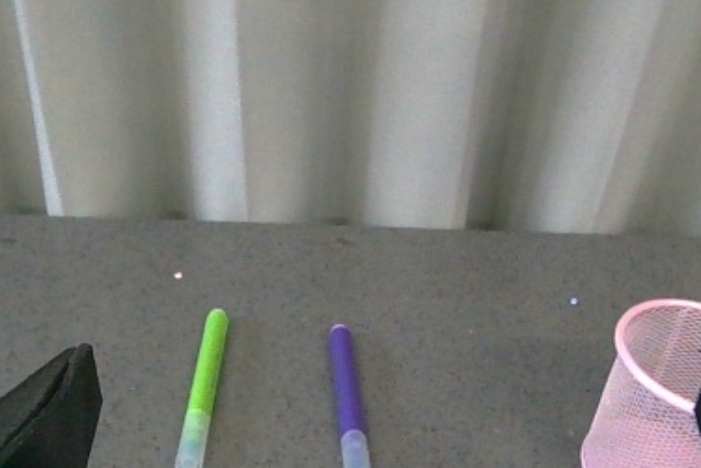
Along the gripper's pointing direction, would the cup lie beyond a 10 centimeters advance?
yep
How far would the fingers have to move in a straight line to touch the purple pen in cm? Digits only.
37.3
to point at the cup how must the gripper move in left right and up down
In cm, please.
right 16.0 / down 19.0
